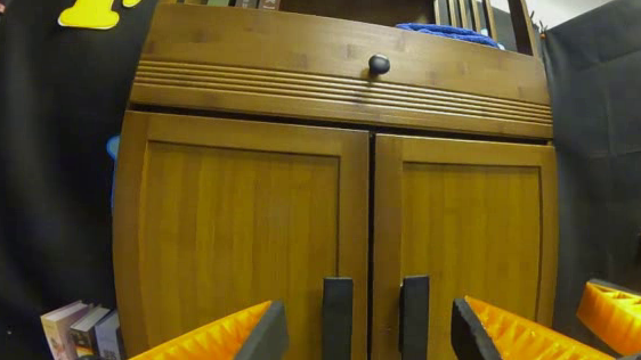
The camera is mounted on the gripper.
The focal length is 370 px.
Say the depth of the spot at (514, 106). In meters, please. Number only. 0.437
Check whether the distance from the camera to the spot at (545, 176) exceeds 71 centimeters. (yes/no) no
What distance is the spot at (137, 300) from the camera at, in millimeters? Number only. 345
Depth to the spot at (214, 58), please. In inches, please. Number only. 15.3
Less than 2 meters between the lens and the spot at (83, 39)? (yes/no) yes
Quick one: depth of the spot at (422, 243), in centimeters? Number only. 40.7
